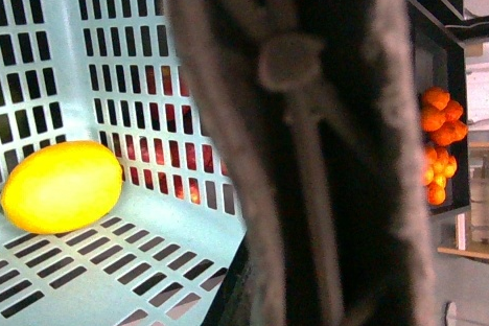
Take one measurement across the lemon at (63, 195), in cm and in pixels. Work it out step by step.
Real span ≈ 6.6 cm
Edges: (50, 146), (73, 230)
Span in the image = √((73 - 50)² + (230 - 146)²) = 87 px
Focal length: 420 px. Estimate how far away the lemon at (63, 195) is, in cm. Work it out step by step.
Distance = focal length · real span / span in the image = 420 · 6.6 / 87 = 31.9 cm
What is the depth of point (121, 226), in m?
0.323
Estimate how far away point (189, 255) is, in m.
0.290
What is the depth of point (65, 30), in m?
0.320
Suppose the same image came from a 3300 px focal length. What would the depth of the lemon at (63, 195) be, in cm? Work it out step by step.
Distance = focal length · real span / span in the image = 3300 · 6.6 / 87 = 250.3 cm
